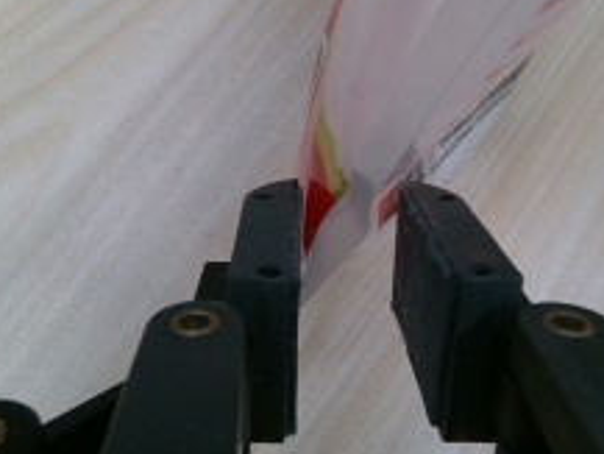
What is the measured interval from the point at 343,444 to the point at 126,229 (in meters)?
0.07

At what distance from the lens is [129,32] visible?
179 mm

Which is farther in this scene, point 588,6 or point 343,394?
point 588,6

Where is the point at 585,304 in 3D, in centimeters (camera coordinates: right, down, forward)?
(7.5, 2.1, 15.8)

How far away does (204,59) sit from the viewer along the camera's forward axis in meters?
0.18

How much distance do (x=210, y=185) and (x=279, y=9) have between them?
64 mm

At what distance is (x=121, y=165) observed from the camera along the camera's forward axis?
0.531ft

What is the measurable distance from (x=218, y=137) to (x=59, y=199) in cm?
4.5

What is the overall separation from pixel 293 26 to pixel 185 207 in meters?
0.07

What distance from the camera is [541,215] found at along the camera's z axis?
0.17 meters

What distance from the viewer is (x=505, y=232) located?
0.16m

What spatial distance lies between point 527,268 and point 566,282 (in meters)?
0.01

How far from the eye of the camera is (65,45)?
175 millimetres

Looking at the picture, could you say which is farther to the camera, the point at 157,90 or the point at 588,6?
the point at 588,6

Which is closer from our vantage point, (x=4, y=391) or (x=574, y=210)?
(x=4, y=391)

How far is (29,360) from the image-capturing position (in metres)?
0.14

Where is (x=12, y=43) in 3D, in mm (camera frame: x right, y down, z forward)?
(-83, -53, 174)

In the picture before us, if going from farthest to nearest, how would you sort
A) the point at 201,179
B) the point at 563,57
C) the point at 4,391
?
the point at 563,57
the point at 201,179
the point at 4,391

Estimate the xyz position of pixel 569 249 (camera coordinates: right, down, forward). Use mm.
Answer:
(73, 6, 164)

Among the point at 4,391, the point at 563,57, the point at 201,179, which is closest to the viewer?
the point at 4,391

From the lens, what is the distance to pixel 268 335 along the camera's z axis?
0.261 ft

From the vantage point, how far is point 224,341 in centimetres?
7.1
